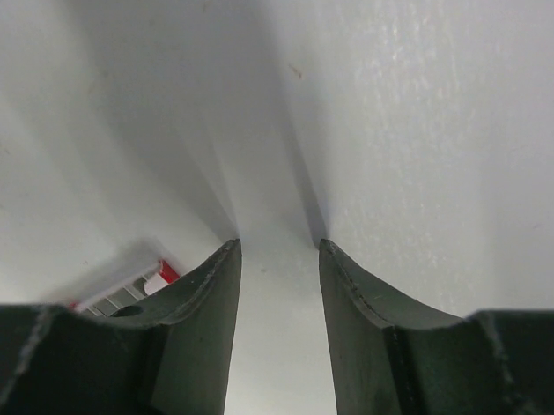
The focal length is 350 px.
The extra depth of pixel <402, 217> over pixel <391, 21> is 35 millimeters.
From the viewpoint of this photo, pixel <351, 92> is 116 millimeters away.
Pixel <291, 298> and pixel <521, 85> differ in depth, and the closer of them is pixel <521, 85>.
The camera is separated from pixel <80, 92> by 120 millimeters.
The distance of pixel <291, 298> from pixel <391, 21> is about 121 millimeters.
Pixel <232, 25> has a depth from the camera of 107 millimeters.
